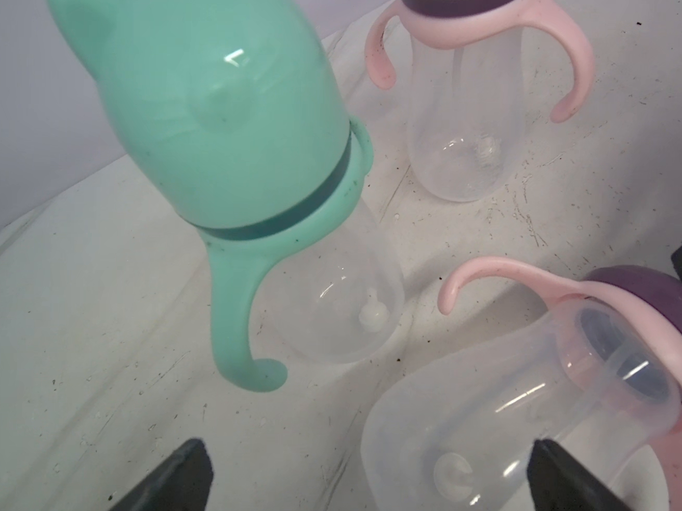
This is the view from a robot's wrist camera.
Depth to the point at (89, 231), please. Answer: 36.2 centimetres
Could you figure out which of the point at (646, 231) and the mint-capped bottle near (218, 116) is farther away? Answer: the point at (646, 231)
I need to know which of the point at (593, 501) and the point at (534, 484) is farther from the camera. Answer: the point at (534, 484)
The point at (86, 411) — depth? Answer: 25.6 centimetres
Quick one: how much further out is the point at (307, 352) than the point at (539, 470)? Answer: 14.5 centimetres
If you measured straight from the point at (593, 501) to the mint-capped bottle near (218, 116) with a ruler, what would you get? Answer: 11.4 centimetres
